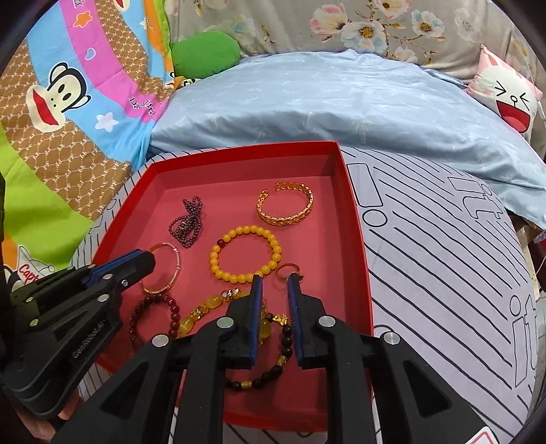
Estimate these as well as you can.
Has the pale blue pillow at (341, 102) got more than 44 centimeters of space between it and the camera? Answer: No.
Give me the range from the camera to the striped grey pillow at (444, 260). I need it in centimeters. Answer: 15.2 centimeters.
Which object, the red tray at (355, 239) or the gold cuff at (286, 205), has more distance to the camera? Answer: The gold cuff.
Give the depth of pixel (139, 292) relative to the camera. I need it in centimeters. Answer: 17.9 centimeters.
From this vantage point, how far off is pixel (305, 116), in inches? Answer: 12.0 inches.
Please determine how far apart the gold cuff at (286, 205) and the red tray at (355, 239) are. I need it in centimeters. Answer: 9.8 centimeters.
